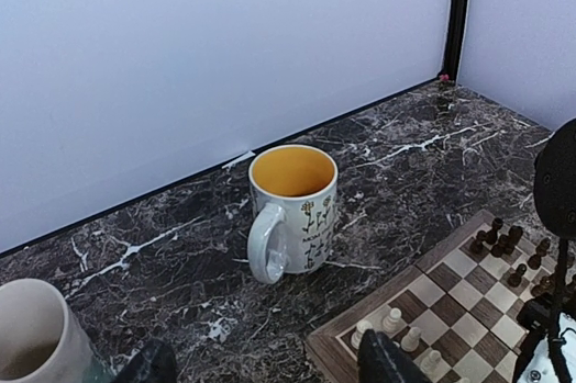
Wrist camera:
So is the white pawn at (411, 340) closer to the fingertips, or the mug at (291, 176)?
The white pawn is nearest.
Should the end effector go left or right so it's aligned with the board at (455, 293)?
Right, I think.
If the hand keeps moving straight where it points, how far until the fingertips are level with the board at (455, 293)?
Close to 183 mm.
